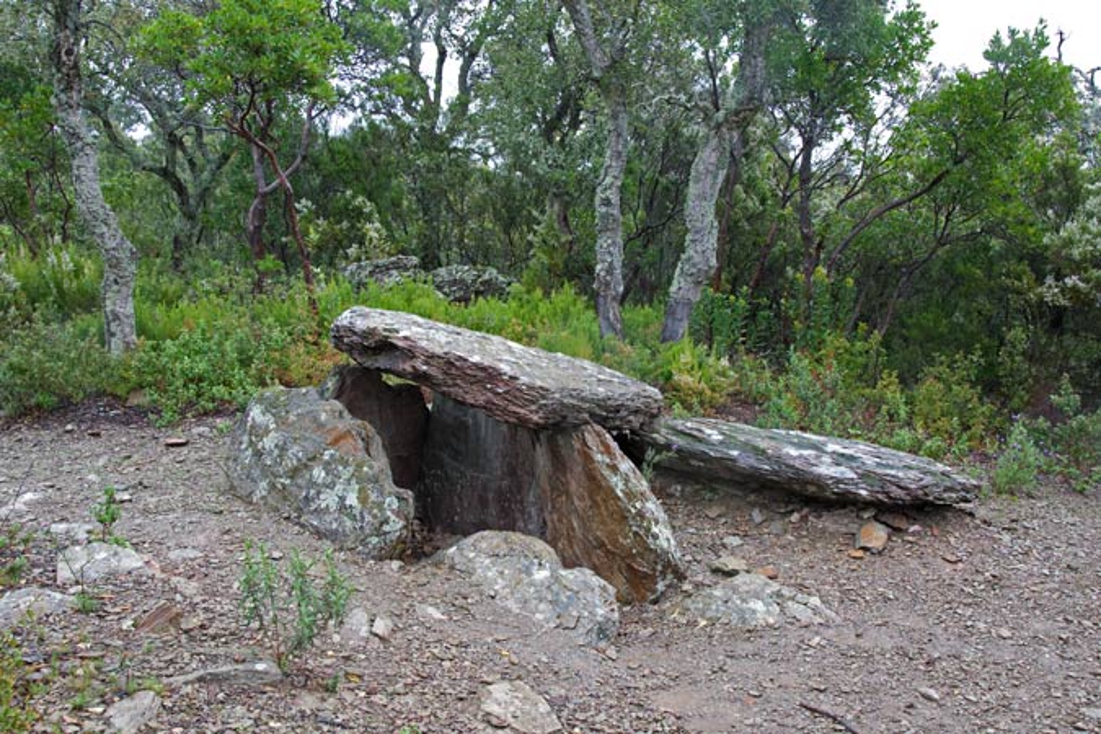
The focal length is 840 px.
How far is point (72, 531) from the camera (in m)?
4.602
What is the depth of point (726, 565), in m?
5.656
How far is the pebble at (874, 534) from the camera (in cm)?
582.0
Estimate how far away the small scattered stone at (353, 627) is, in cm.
393.6
